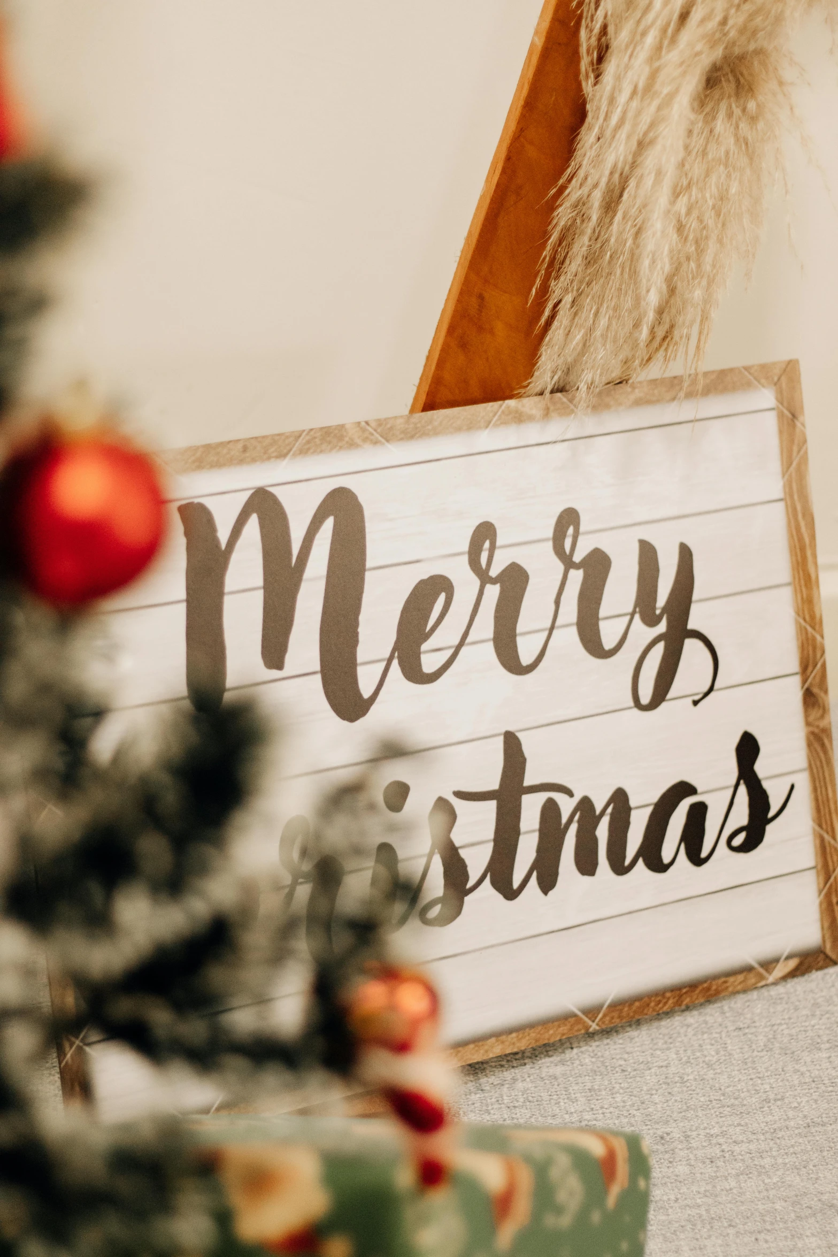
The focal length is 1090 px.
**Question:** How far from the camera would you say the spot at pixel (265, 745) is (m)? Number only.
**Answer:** 0.465

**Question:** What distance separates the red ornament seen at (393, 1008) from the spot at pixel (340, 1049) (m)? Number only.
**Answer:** 0.029

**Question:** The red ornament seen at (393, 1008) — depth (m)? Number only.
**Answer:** 0.485

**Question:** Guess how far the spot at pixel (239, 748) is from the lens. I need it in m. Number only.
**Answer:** 0.461

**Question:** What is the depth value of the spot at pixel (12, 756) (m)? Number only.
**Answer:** 0.453

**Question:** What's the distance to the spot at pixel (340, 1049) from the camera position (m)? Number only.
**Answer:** 0.477

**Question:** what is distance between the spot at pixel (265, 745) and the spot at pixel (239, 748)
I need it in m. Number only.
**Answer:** 0.011

